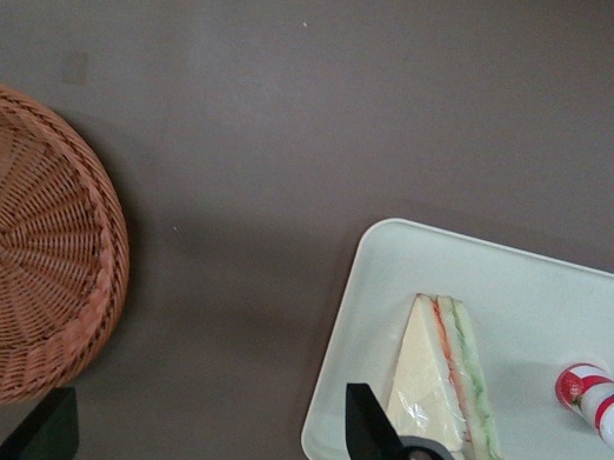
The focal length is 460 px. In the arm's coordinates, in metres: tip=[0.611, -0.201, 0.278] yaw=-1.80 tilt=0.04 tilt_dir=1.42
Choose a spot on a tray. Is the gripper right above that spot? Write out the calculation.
Tray: pixel (533, 290)
Spot straight below the gripper: (240, 229)
Offset right in the image: about 0.279 m
Offset up in the image: about -0.059 m
Image right, in the arm's axes = (cos(yaw), sin(yaw)) = (cos(-1.80), sin(-1.80)) = (-0.227, -0.974)
Image up, in the arm's axes = (-sin(yaw), cos(yaw)) = (0.974, -0.227)
Move = offset right * image right + offset up * image up = 0.279 * (-0.227, -0.974) + (-0.059) * (0.974, -0.227) = (-0.121, -0.258) m
Goal = tip + move = (0.611, -0.201) + (-0.121, -0.258) = (0.490, -0.459) m
Distance to move = sqrt((-0.121)^2 + (-0.258)^2) = 0.285 m
Lined up (within 0.02 m)? 0.285 >= 0.02, so no
